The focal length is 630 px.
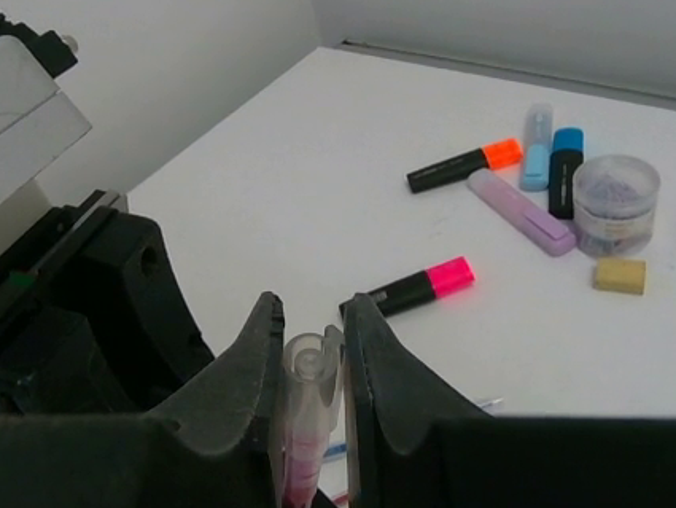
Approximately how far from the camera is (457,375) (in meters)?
0.44

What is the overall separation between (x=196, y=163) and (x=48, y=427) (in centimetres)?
70.3

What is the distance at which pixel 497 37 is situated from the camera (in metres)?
0.75

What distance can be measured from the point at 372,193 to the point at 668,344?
284 millimetres

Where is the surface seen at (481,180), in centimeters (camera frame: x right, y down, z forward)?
(12.8, -6.6, 55.9)

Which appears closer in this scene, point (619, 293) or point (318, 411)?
point (318, 411)

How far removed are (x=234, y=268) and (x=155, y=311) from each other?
0.40m

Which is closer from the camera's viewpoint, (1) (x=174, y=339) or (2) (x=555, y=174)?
(1) (x=174, y=339)

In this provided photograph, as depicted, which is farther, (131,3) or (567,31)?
(131,3)

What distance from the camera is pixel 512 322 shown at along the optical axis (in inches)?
17.96

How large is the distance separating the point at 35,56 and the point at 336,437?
346 mm

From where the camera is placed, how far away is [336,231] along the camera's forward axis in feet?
1.88

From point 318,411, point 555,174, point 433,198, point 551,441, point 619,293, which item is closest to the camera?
point 551,441

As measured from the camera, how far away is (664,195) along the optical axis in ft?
1.65

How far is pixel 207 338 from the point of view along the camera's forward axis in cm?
51.9

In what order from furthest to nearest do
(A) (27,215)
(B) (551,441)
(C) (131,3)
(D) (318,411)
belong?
(C) (131,3) > (A) (27,215) > (D) (318,411) > (B) (551,441)

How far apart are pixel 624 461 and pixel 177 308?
0.16 m

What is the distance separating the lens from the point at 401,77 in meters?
0.74

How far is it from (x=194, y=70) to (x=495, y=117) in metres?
0.41

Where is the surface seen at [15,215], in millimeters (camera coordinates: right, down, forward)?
(-83, -10, 157)

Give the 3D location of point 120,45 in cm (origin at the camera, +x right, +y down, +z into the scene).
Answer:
(-26.4, -25.2, 73.4)

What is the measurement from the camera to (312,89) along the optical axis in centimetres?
76.6

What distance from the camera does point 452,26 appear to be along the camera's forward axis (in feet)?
2.56
